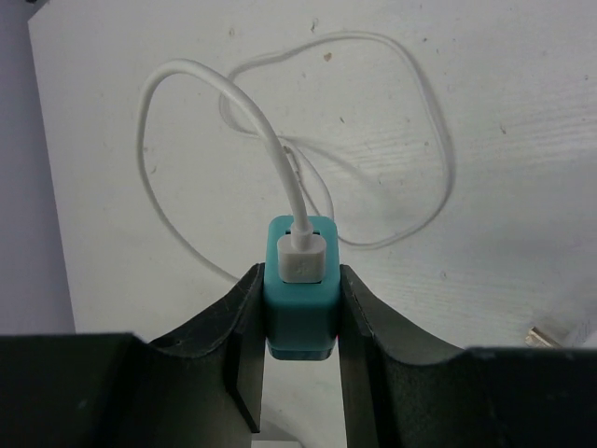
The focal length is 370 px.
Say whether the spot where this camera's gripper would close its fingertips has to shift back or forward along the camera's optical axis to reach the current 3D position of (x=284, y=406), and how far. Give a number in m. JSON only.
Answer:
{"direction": "back", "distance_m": 0.078}

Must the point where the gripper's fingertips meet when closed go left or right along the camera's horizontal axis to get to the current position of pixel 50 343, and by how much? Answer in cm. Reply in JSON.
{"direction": "left", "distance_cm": 2.2}

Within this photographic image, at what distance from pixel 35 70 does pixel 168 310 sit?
0.47 metres

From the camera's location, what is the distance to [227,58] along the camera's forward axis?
12.87 inches

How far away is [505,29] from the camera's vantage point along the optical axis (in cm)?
19.8

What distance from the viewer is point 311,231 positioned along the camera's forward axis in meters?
0.12

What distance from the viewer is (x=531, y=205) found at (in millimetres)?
202

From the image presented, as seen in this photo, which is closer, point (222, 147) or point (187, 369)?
point (187, 369)

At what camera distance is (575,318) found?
0.645 ft

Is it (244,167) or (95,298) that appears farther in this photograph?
(95,298)

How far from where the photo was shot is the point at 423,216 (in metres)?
0.24

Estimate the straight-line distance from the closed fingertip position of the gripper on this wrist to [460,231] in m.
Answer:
0.12

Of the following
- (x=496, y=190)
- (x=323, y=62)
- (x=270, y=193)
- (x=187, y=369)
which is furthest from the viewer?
(x=270, y=193)

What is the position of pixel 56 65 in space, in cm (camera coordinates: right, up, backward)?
(-37.4, 24.5, -54.2)

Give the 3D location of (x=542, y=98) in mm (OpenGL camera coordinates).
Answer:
(125, 70, -192)

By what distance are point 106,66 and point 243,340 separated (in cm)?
50.3

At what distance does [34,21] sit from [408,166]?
2.139 feet

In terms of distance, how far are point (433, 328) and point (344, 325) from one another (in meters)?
0.18

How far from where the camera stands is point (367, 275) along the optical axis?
0.27m

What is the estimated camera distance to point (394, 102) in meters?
0.24

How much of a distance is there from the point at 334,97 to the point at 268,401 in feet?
0.81

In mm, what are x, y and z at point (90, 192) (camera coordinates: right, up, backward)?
(-313, 54, -530)

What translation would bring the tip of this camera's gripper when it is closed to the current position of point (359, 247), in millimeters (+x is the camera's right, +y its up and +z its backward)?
(41, 5, -122)

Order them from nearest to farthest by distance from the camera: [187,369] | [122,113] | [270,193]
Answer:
[187,369] → [270,193] → [122,113]

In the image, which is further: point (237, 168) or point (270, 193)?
point (237, 168)

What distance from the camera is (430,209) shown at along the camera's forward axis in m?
0.24
